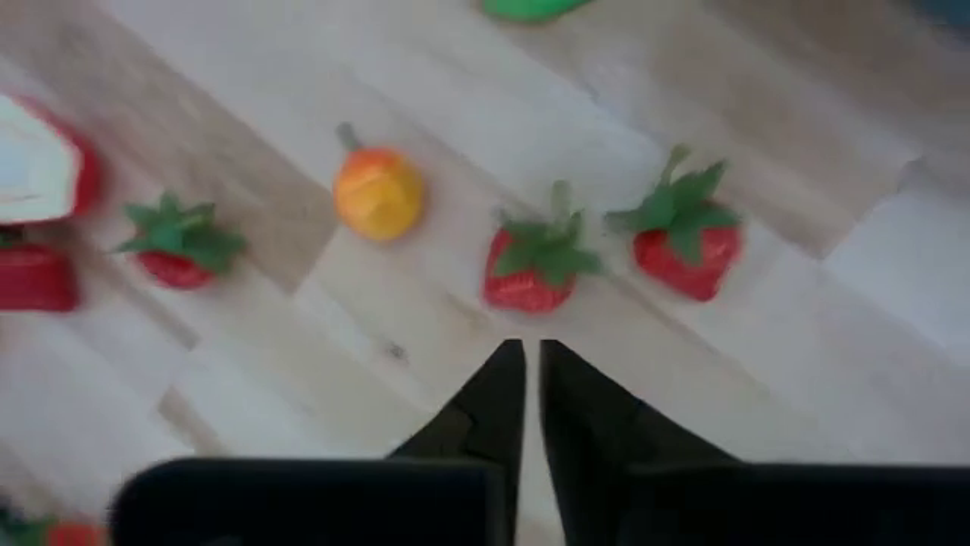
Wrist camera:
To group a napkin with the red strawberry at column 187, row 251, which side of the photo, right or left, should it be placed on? Left
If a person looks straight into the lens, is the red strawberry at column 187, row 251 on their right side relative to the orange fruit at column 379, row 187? Yes
